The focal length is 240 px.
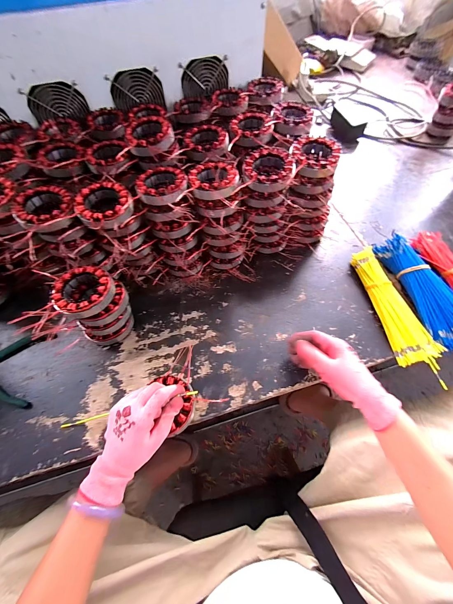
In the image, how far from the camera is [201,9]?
0.470 m

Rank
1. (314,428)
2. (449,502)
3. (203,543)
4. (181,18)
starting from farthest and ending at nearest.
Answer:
(314,428) > (181,18) > (203,543) > (449,502)

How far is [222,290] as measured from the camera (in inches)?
20.04

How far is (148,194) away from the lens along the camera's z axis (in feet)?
1.282

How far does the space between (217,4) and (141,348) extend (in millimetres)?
688

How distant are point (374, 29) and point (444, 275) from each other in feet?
4.305

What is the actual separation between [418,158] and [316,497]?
92.5cm

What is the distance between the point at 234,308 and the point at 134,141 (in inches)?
13.90

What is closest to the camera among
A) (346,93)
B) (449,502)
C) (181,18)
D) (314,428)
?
(449,502)

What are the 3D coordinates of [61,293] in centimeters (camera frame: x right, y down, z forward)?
(-25.2, -1.3, 36.6)

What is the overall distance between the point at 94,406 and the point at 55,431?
0.062 m

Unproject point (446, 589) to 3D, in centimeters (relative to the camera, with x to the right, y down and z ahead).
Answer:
(27.7, 36.2, 30.1)

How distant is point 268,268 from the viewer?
53.4 centimetres

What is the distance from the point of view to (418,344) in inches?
16.13

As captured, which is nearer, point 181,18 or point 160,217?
point 160,217

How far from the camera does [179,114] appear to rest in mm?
533

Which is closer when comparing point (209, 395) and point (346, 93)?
point (209, 395)

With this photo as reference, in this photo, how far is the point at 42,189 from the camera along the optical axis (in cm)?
39.1

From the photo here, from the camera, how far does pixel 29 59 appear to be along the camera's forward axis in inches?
17.58

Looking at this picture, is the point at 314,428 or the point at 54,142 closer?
the point at 54,142

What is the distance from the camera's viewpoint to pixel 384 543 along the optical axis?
35.0 cm

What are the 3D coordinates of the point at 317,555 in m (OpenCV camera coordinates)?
(0.129, 0.360, 0.340)

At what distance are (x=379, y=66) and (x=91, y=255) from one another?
1.450m
